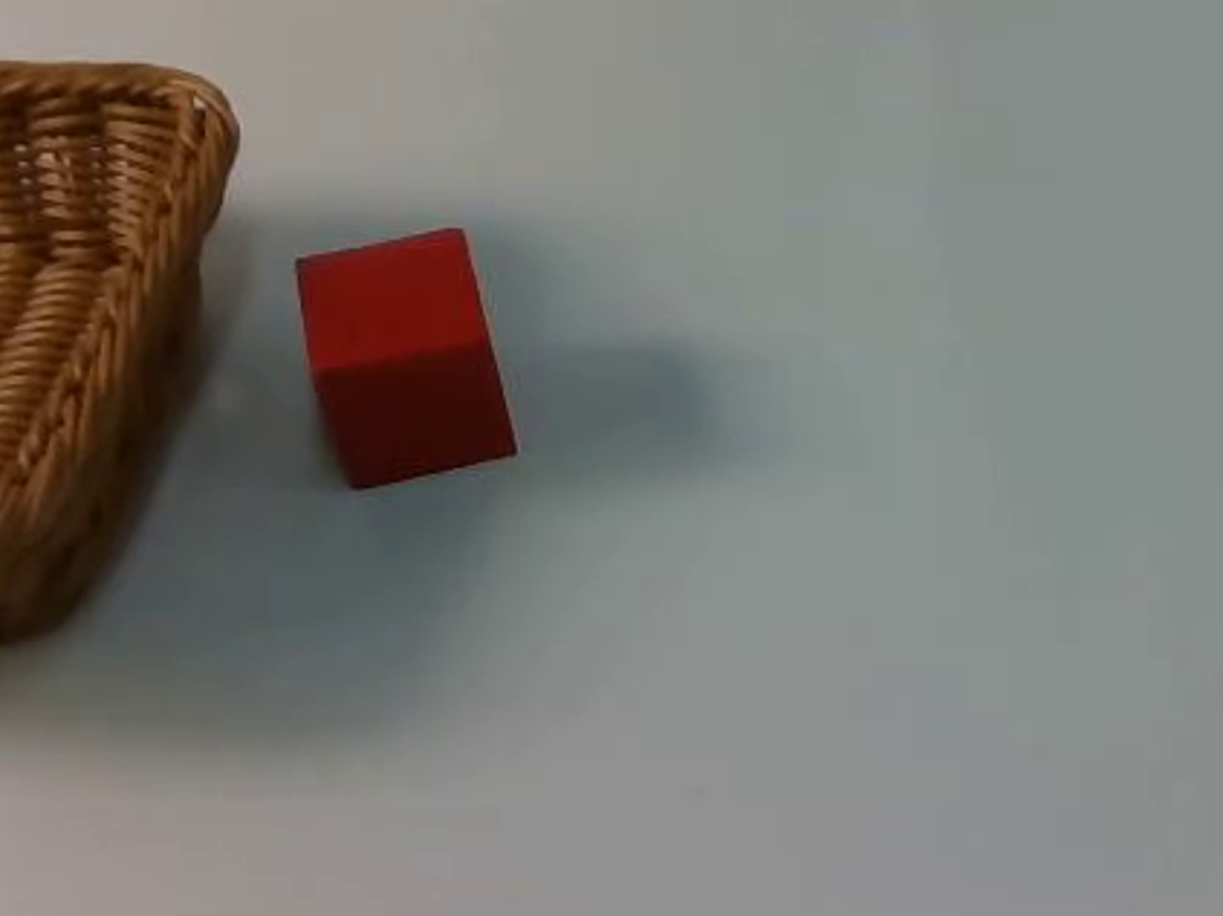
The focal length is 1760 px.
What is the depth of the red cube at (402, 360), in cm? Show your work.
Physical size ≈ 6.6 cm
Edge pixels: (376, 247), (428, 472)
Apparent size = √((428 - 376)² + (472 - 247)²) = 231 px
Depth = focal length · physical size / apparent size = 1760 · 6.6 / 231 = 50.3 cm
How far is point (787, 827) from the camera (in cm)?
42.5
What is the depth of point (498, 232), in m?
0.587
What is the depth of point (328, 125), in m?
0.631
